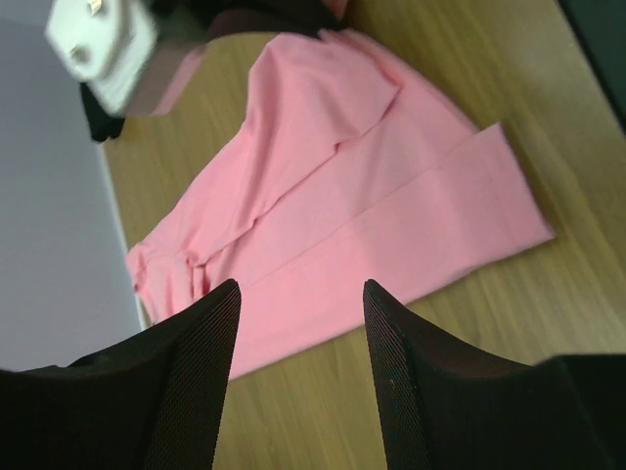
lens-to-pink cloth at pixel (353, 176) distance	29.5 cm
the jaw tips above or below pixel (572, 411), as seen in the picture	above
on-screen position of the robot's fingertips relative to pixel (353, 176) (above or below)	below
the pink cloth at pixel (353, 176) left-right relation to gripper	right
